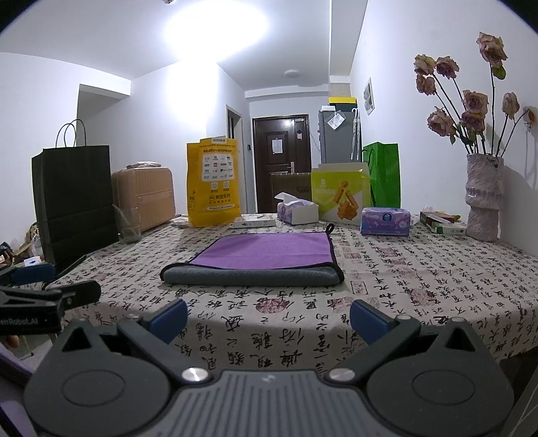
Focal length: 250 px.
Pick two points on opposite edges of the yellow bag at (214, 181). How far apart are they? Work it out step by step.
Actual size ≈ 18.6 cm
Endpoints: (186, 183), (238, 180)
Size in the image = √((238 − 186)² + (183 − 180)²) = 52 px
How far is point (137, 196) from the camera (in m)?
0.746
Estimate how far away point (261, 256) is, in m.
0.496
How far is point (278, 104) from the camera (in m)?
4.597
